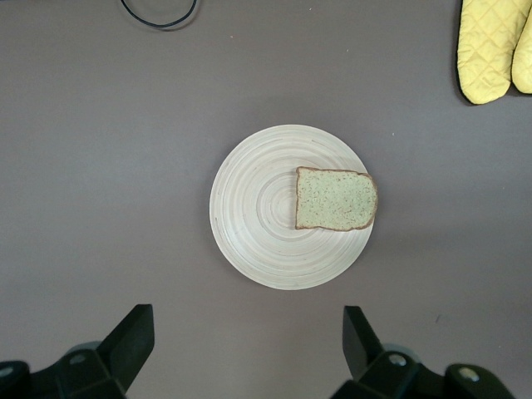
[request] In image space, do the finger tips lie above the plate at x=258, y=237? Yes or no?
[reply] No.
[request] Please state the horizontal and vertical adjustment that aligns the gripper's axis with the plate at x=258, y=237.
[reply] Left: 1.0 cm, then down: 4.2 cm.
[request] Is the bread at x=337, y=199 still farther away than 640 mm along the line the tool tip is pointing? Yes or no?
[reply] no
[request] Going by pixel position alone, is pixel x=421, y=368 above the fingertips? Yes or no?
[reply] No.
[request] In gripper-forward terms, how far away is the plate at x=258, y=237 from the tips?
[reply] 44.7 cm.
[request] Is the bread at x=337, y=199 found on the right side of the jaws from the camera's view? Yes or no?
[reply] yes
